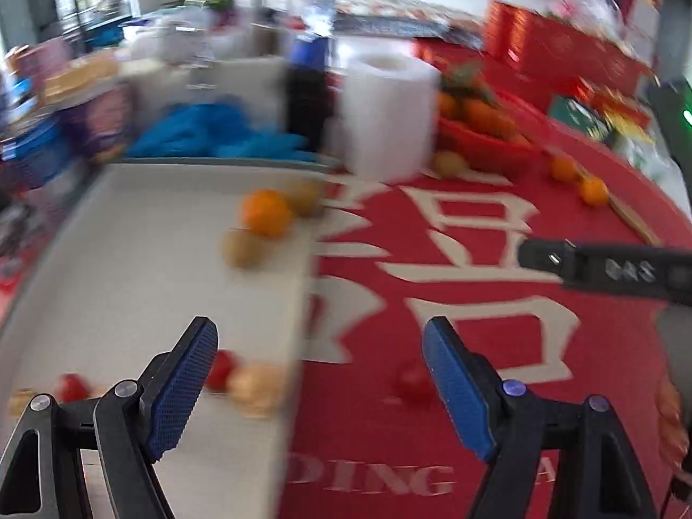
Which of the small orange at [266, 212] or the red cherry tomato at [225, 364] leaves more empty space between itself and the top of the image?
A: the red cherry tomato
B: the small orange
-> A: the red cherry tomato
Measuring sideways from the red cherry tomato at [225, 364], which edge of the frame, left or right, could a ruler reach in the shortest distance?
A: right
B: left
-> B: left
